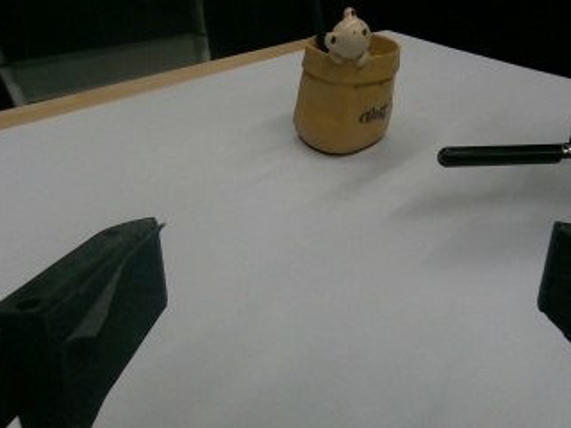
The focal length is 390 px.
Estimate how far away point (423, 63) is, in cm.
51.6
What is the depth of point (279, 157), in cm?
31.2
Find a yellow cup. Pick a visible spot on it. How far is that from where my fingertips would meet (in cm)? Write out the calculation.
Where the fingertips would meet: at (346, 240), depth ≈ 11.4 cm
Yellow cup: at (345, 98), depth ≈ 28.8 cm
Forward = object depth - fingertip depth = 28.8 - 11.4 = 17.4 cm
Right of the fingertips ≈ 1.4 cm
Down from the fingertips ≈ -9.4 cm
Distance = sqrt(forward^2 + right^2 + down^2) = sqrt(17.4^2 + 1.4^2 + (-9.4)^2) = 19.8 cm
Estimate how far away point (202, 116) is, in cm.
36.7
